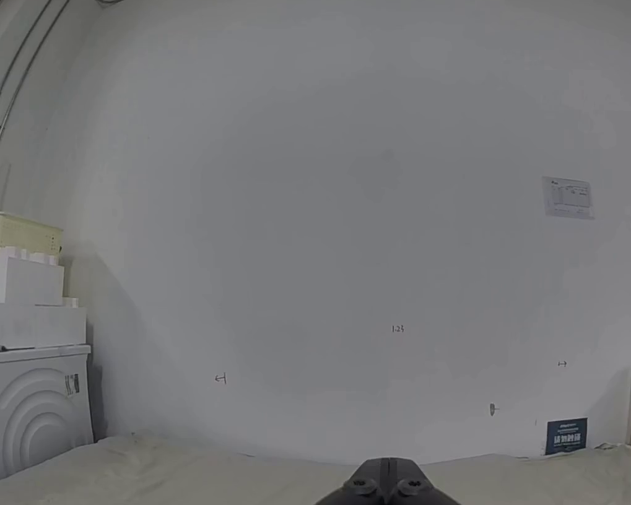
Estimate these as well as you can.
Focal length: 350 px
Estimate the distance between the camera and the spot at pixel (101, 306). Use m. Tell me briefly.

1.39 meters from the camera.

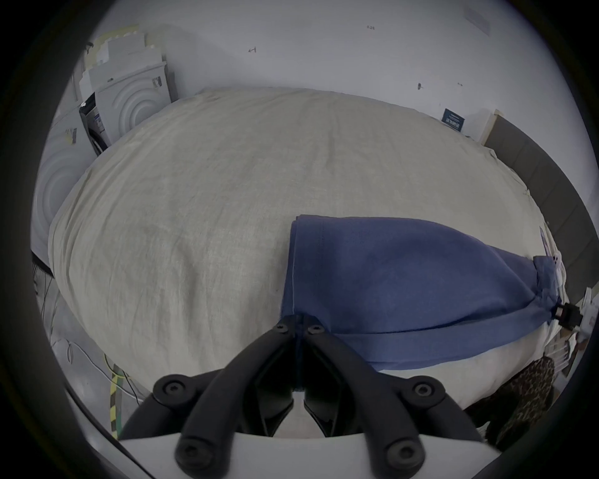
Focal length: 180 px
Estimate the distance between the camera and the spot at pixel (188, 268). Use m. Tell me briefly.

0.13 meters from the camera.

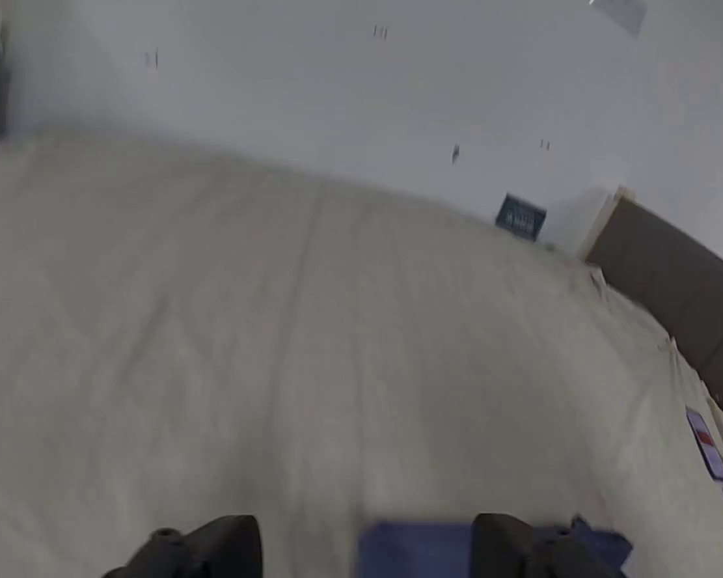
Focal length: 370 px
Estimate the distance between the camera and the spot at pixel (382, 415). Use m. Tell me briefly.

0.30 meters from the camera.

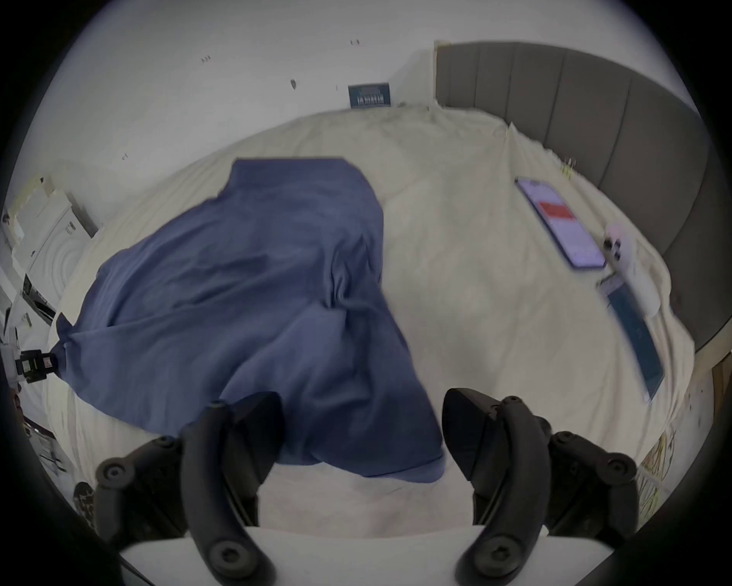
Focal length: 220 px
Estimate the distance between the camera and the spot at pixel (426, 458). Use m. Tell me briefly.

0.12 meters from the camera.

